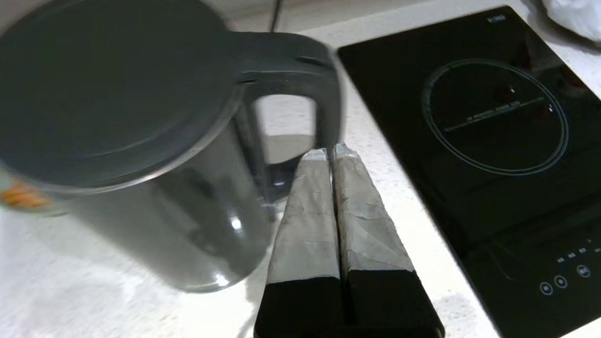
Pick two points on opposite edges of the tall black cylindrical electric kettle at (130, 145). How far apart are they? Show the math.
Actual size ≈ 12.5 cm
Opposite edges: (83, 220), (215, 14)
Size in the image = √((215 - 83)² + (220 - 14)²) = 245 px
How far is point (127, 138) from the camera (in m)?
0.148
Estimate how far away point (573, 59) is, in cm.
51.7
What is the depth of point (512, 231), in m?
0.386
